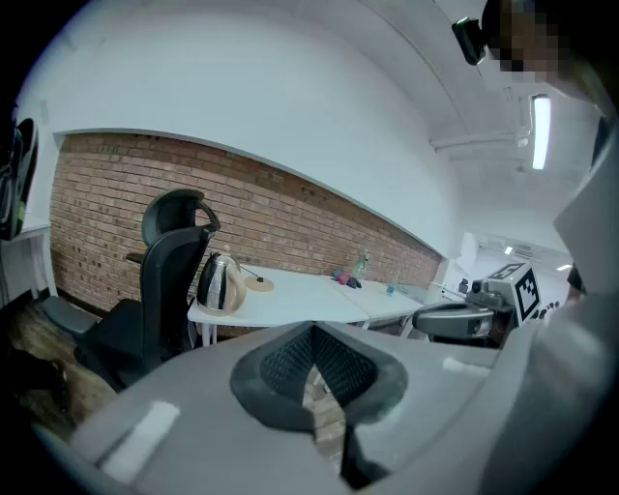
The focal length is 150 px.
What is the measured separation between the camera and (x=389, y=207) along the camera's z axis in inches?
50.97

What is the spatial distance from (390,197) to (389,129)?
2.391 feet

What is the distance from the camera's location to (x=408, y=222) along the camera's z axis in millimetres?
1496

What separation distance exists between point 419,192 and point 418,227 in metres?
0.438

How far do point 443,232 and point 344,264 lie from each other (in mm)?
2185

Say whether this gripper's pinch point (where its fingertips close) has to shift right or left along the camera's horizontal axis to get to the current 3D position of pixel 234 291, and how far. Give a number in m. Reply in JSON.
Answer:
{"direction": "left", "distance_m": 0.240}

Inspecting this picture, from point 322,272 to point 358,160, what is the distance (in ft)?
3.195

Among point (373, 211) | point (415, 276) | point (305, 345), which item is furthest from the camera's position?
point (415, 276)

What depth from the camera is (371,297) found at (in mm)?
1007

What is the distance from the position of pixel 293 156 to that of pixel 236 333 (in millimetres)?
1432

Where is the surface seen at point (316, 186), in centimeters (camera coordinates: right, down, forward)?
(2.5, -47.0, 106.8)

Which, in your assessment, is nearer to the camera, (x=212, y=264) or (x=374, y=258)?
(x=212, y=264)

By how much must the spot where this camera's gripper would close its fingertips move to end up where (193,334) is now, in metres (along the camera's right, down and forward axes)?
(-0.545, 0.339, 0.378)

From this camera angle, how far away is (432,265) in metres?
2.430

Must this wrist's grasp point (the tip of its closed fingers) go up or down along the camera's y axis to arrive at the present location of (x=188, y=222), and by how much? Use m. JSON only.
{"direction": "up", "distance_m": 0.134}

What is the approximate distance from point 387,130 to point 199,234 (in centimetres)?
173.0

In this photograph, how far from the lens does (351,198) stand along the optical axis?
1.093m

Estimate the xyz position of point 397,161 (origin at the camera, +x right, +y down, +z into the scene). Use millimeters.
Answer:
(852, -872, 1246)

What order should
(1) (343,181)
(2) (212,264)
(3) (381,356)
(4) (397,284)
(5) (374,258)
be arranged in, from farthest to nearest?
(4) (397,284), (5) (374,258), (1) (343,181), (2) (212,264), (3) (381,356)

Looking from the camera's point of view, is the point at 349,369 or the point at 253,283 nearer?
the point at 349,369

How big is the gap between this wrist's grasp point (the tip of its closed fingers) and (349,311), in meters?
0.694

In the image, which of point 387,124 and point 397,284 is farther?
point 397,284

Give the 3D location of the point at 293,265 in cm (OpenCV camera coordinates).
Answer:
(-15.5, 14.2, 111.4)

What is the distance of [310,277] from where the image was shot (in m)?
1.095

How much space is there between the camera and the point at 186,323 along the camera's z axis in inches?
16.57

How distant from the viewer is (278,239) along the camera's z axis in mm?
1022

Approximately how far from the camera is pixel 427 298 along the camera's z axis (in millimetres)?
1171
